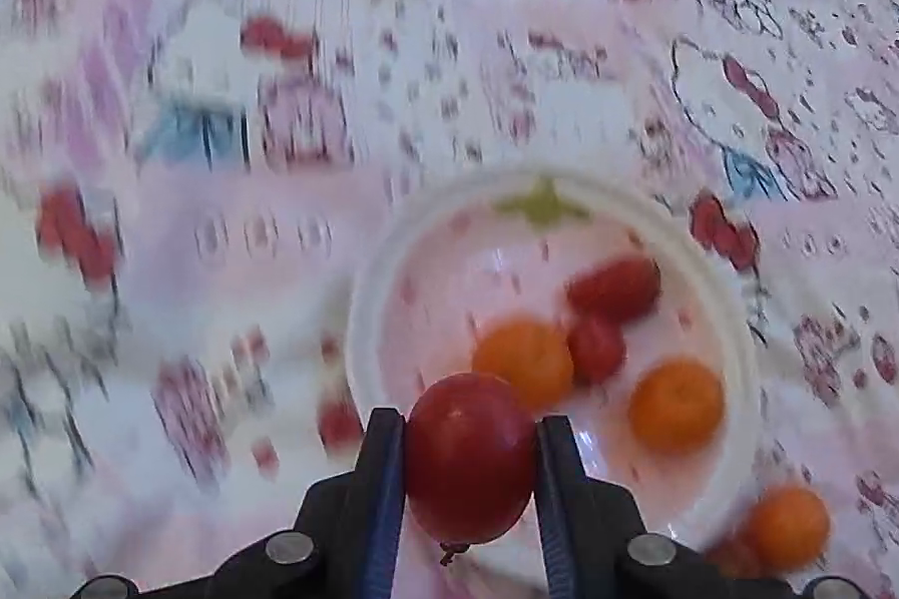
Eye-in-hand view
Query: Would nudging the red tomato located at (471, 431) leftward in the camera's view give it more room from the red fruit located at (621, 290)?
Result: Yes.
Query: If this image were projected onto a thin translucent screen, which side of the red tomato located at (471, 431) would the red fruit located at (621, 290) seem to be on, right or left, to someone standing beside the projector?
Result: Right.
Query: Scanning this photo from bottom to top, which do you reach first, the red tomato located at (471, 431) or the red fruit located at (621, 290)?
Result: The red tomato.
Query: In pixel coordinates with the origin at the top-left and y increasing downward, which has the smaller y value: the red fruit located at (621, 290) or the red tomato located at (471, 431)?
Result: The red fruit.
